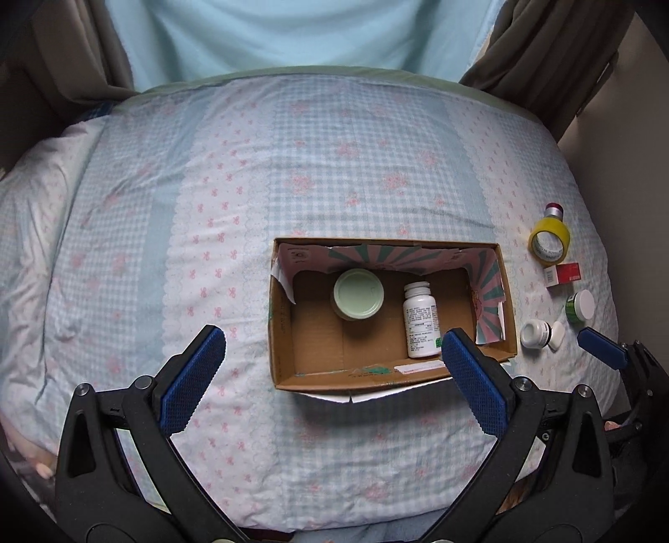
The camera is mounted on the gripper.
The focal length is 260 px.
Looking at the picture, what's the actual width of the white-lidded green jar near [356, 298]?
7.0 centimetres
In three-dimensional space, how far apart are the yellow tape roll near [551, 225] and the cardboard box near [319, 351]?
48.7 centimetres
